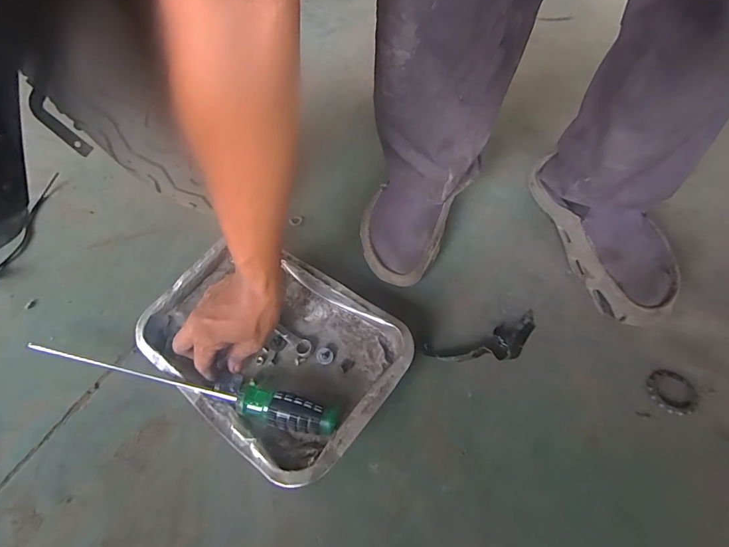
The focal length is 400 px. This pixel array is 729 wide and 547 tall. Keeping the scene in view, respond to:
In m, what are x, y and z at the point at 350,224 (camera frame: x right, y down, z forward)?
(-0.024, -0.077, 0.614)

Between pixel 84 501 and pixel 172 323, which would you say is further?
pixel 172 323

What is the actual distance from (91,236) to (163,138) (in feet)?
1.16

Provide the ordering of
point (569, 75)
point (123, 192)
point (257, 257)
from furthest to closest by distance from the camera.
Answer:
point (569, 75)
point (123, 192)
point (257, 257)

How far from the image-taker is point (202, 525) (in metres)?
0.38

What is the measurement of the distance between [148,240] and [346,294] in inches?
13.57

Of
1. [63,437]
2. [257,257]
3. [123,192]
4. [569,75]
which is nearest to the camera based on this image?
[257,257]

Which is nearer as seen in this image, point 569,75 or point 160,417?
point 160,417

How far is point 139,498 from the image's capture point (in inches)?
15.47

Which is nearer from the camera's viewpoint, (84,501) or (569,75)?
(84,501)

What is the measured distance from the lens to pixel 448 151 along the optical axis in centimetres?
45.5

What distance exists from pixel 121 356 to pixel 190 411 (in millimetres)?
128

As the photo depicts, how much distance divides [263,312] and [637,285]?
0.42 meters

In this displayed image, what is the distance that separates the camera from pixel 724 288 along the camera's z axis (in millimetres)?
537

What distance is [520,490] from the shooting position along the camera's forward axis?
39.8 cm

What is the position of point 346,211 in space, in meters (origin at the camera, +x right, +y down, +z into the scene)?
(-0.030, -0.099, 0.627)

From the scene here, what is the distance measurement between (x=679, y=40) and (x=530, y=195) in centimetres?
29.1

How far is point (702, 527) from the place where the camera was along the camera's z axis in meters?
0.38

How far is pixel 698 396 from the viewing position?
0.44 metres

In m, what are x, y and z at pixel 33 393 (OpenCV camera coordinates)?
(-0.398, 0.144, 0.462)

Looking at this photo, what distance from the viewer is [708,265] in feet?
1.82

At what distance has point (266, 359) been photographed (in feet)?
1.56

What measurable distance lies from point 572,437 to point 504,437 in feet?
0.21
